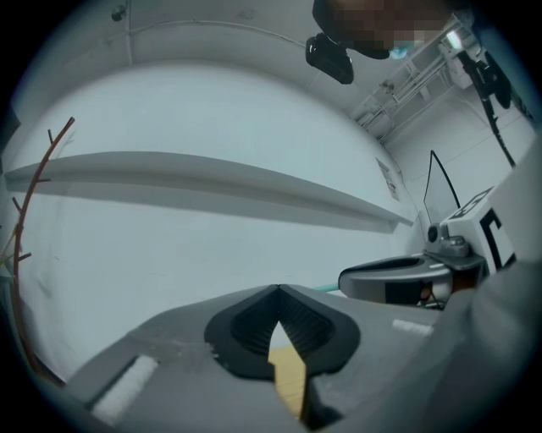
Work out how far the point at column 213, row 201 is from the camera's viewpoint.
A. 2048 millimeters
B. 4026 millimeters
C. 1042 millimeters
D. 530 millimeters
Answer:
D. 530 millimeters
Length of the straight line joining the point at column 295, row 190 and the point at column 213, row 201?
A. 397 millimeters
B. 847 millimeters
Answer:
A. 397 millimeters
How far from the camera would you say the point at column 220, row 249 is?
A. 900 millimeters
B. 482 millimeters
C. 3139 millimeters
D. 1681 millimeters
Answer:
B. 482 millimeters
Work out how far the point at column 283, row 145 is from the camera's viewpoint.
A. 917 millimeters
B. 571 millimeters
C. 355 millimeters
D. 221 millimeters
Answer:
B. 571 millimeters
